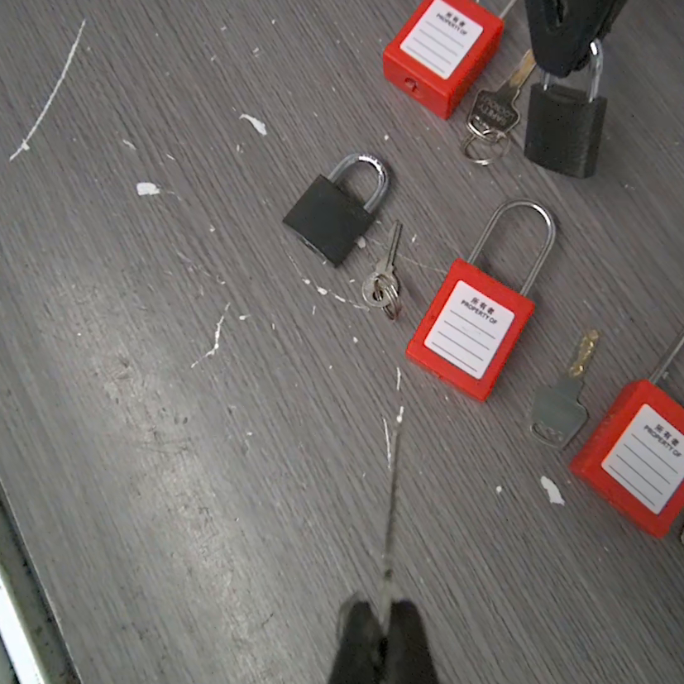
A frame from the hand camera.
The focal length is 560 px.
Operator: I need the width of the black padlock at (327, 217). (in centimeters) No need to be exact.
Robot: 3
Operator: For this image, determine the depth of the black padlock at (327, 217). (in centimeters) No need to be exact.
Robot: 25
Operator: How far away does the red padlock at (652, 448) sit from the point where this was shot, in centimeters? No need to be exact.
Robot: 22
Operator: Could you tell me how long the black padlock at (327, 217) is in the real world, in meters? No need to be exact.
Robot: 0.05
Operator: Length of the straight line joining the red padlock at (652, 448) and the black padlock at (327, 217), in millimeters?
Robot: 164
